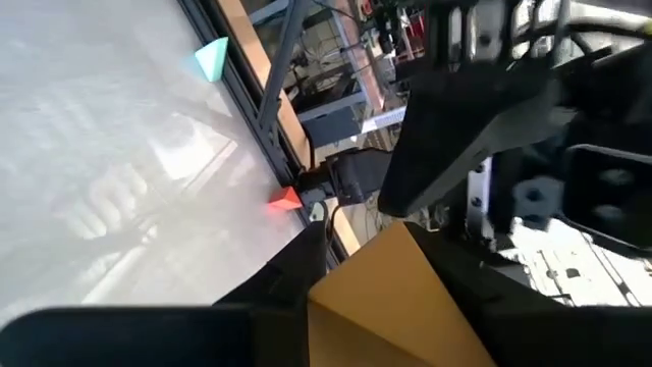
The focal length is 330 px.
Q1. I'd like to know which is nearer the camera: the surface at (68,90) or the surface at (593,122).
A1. the surface at (593,122)

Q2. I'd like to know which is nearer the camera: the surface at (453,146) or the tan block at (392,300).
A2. the tan block at (392,300)

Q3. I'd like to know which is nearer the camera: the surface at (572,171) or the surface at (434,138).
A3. the surface at (434,138)

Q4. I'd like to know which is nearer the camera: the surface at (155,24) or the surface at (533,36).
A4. the surface at (533,36)

